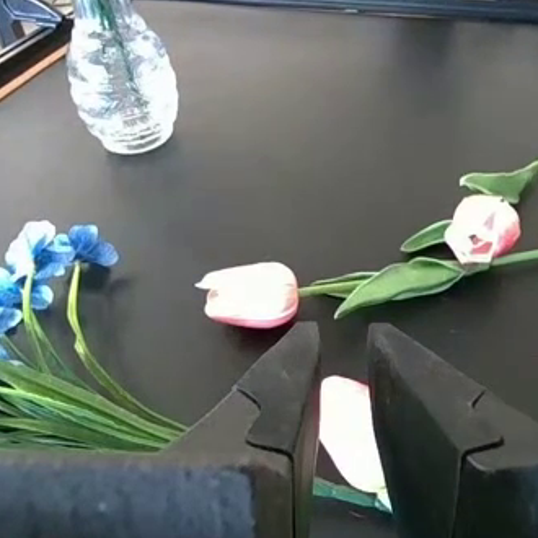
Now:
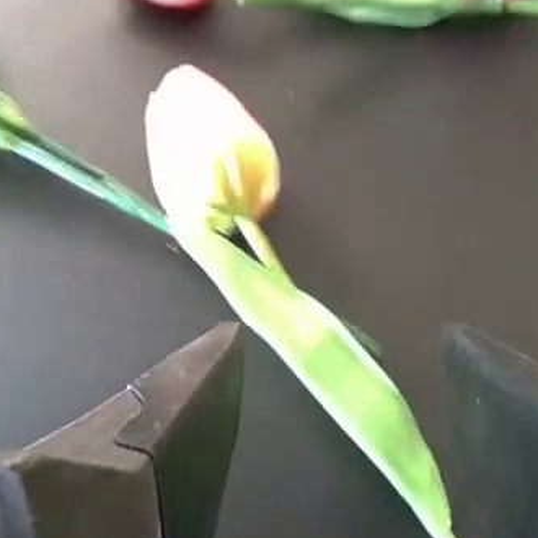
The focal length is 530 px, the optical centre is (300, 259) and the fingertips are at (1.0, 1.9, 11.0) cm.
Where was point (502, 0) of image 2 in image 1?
[490, 262]
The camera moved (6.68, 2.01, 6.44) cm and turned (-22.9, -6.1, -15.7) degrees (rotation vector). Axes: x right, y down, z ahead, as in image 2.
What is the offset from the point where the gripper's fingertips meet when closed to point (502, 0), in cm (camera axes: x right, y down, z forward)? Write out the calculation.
Match in image 1: (490, 262)
Lens distortion: small
With the camera's turn undone = (490, 262) rotated by (22.9, 6.1, 15.7) degrees = (593, 105)
Parallax in y = 105 − 0 = 105 px
Pixels from centre = 105 − 259 = -154 px
Depth = (focal length × move down − pixels from centre × move ahead) / parallax = (530 × 2.01 − (-154) × 6.44) / 105 = (1065.3 − (-991.76)) / 105 = 2057.06 / 105 = 19.6 cm
Right of the camera ≈ 7.6 cm
Down from the camera ≈ -9.7 cm
Offset = (right, down, depth) − fingertips = (7.6, -9.7, 19.6) − (1.0, 1.9, 11.0) = (6.6, -11.6, 8.6) cm
Between the fingers? no
